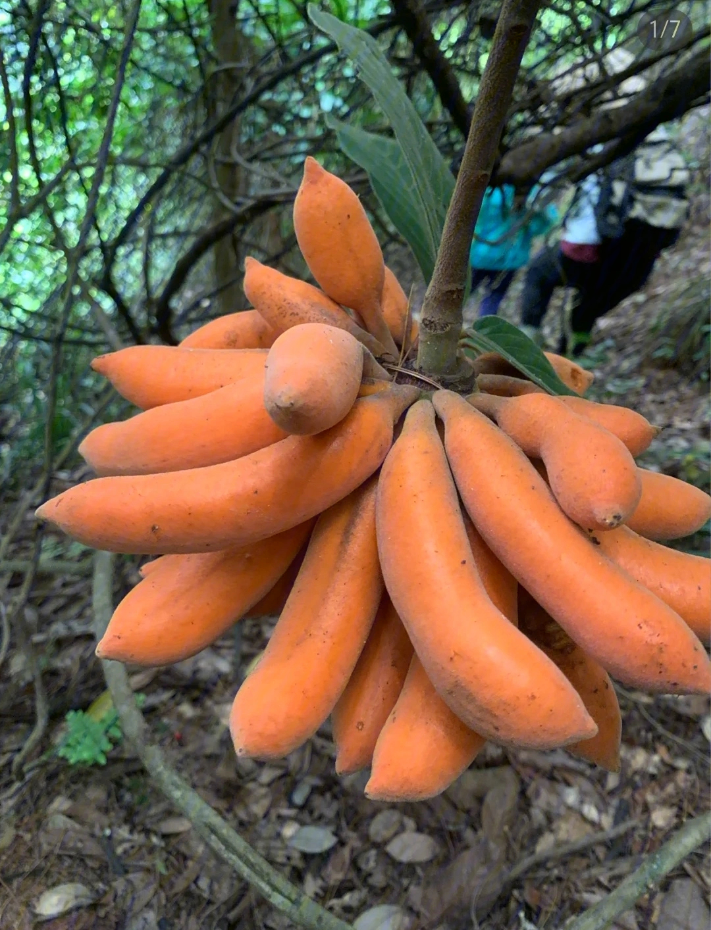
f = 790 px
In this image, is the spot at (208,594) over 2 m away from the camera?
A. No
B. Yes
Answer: A
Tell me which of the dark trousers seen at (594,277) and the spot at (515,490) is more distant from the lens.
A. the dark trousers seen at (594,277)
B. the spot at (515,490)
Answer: A
